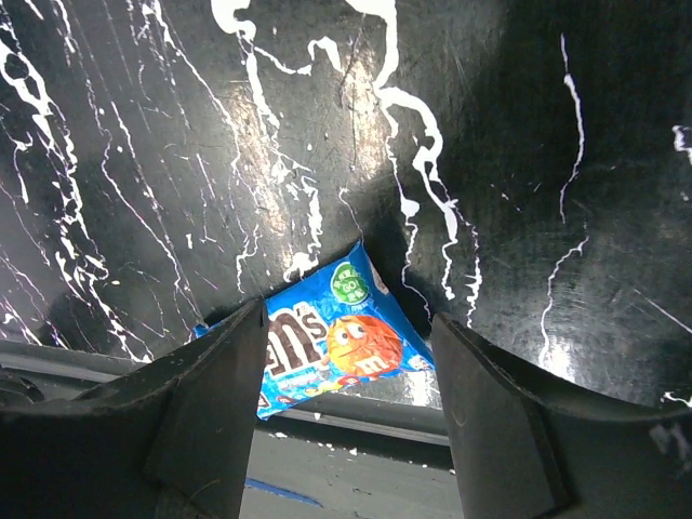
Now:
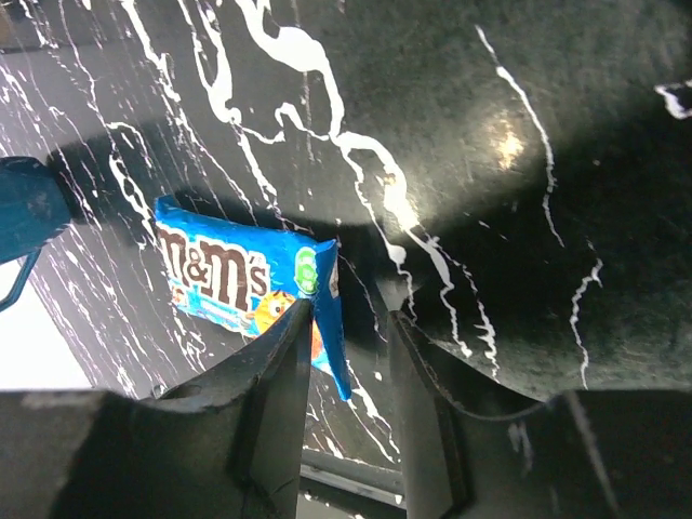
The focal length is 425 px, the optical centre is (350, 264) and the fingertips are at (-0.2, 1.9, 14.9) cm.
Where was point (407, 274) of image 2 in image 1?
[413, 226]
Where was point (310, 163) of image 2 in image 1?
[337, 106]
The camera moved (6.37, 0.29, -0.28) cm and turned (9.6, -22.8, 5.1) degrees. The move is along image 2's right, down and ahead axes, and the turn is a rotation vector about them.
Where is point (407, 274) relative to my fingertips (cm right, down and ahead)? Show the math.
Same point in image 1: (413, 226)
Lens distortion: small
Without the rotation = (413, 226) rotated by (-9.6, 22.8, -5.1) degrees = (606, 283)
Disparity in x = 606 - 407 = 199 px
Pixels from centre = 606 - 350 = 256 px
Depth = (focal length × move right - pixels from centre × move ahead) / disparity = (425 × 6.37 - 256 × (-0.28)) / 199 = (2707.25 - (-71.68)) / 199 = 2778.93 / 199 = 14.0 cm
Right of the camera = (x - centre x) × depth / focal length = (407 - 350) × 14.0 / 425 = 1.9 cm
Down from the camera = (y - centre y) × depth / focal length = (274 - 264) × 14.0 / 425 = 0.3 cm
Offset = (right, down, depth) - fingertips = (1.9, 0.3, 14.0) - (-0.2, 1.9, 14.9) = (2.1, -1.6, -0.9) cm
Between the fingers? maybe
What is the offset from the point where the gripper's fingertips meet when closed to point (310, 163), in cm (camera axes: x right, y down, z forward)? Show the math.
Same point in image 1: (337, 106)
Lens distortion: small
Without the rotation = (337, 106) rotated by (-9.6, 22.8, -5.1) degrees = (498, 171)
Disparity in x = 498 - 310 = 188 px
Pixels from centre = 498 - 350 = 148 px
Depth = (focal length × move right - pixels from centre × move ahead) / disparity = (425 × 6.37 - 148 × (-0.28)) / 188 = (2707.25 - (-41.44)) / 188 = 2748.69 / 188 = 14.6 cm
Right of the camera = (x - centre x) × depth / focal length = (310 - 350) × 14.6 / 425 = -1.4 cm
Down from the camera = (y - centre y) × depth / focal length = (163 - 264) × 14.6 / 425 = -3.5 cm
Offset = (right, down, depth) - fingertips = (-1.4, -3.5, 14.6) - (-0.2, 1.9, 14.9) = (-1.2, -5.4, -0.3) cm
Between the fingers? no
